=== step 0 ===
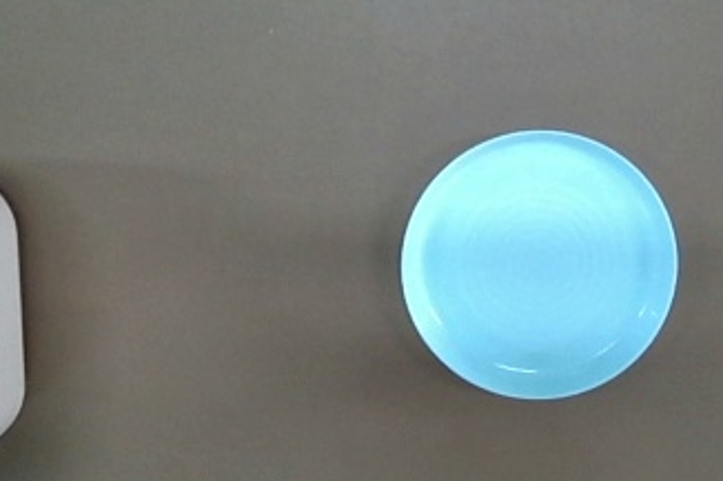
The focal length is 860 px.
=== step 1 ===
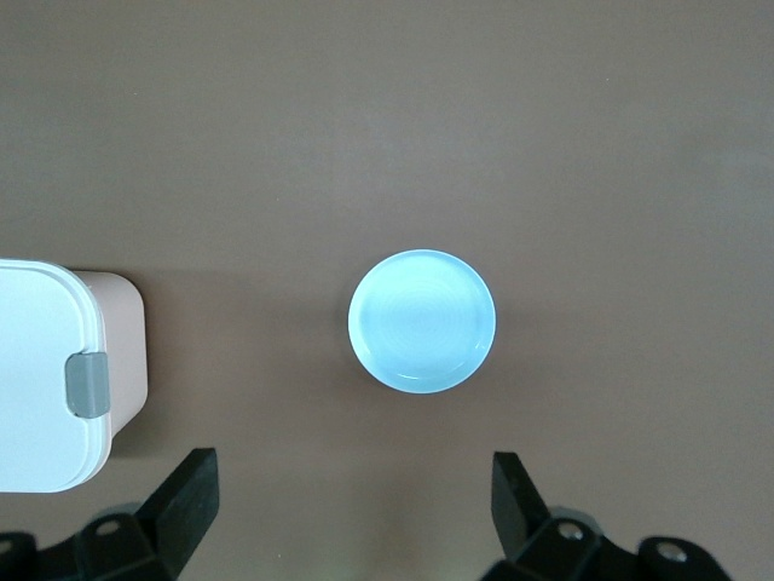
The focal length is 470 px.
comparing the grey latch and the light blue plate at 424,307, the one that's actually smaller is the grey latch.
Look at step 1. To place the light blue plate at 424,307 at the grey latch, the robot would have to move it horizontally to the left in the image.
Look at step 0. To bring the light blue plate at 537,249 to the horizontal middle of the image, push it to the left.
